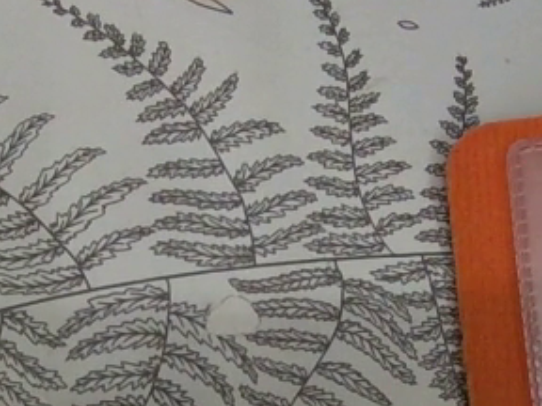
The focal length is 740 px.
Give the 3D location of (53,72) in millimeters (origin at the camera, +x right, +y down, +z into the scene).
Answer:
(-35, -21, 116)

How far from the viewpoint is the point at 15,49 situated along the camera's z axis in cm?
11.6

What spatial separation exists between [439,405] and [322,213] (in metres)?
0.033

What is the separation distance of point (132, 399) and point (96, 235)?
2.5cm

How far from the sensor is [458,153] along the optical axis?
115 mm

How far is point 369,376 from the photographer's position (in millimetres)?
106

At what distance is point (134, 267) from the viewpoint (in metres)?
0.107

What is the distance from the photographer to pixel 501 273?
0.109 metres

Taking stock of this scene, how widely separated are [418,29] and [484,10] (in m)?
0.012

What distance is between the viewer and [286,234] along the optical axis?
0.112 m

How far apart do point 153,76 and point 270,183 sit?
25 millimetres

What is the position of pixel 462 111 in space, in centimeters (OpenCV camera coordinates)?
(3.0, -1.4, 12.3)

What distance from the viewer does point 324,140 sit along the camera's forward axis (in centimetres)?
11.8

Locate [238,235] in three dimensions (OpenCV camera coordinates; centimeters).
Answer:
(-0.5, 0.5, 11.0)

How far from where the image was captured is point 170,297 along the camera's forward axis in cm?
10.6

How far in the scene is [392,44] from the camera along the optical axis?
0.126 meters

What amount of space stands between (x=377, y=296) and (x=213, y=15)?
2.07 inches
